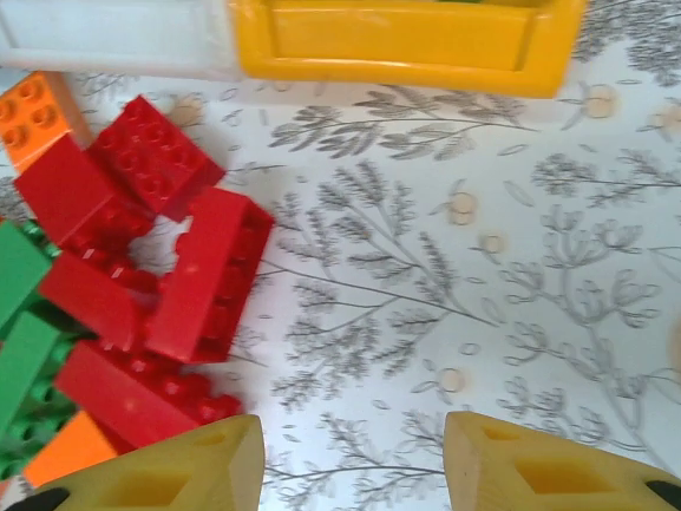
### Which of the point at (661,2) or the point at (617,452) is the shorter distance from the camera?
The point at (617,452)

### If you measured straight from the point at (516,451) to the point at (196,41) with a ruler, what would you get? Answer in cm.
17.6 cm

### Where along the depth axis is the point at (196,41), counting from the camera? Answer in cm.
17.8 cm

